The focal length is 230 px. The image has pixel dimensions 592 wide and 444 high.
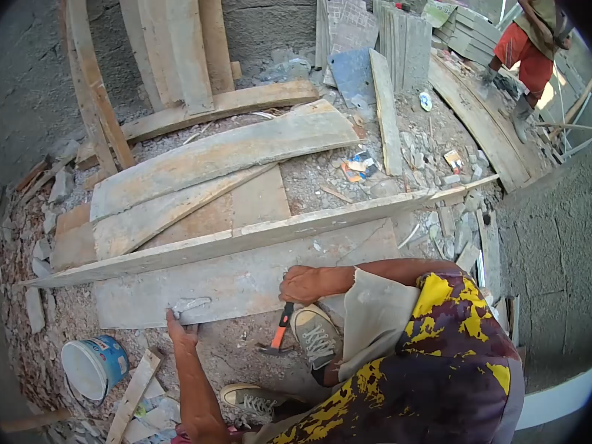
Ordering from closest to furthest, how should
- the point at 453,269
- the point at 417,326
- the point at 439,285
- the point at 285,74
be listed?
the point at 417,326 → the point at 439,285 → the point at 453,269 → the point at 285,74

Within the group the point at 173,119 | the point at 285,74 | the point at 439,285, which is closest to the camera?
the point at 439,285

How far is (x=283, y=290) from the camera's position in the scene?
1.529 feet

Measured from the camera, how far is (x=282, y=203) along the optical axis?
25.16 inches

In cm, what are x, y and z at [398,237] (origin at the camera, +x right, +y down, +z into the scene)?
(32.7, 4.7, 67.5)

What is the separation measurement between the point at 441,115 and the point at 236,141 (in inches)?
38.68

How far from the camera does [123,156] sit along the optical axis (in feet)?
1.952

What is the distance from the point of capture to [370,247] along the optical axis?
2.000 feet

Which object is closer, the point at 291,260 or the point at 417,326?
the point at 417,326

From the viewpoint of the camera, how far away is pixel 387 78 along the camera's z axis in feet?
2.434

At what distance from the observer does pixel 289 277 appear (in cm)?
46.6

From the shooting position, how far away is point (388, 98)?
2.397ft

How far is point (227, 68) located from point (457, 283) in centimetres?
91.4

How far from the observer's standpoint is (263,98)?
29.28 inches

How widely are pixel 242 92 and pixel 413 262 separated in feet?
2.579

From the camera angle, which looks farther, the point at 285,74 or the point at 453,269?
the point at 285,74

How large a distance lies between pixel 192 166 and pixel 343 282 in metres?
0.521

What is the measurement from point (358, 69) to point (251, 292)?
0.920 meters

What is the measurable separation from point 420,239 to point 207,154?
0.723m

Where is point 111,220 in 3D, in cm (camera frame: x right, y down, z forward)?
(-59.5, -0.6, 56.1)

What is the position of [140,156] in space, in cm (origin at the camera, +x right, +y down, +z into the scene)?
(-62.0, -26.5, 73.2)

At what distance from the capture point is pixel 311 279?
431 millimetres
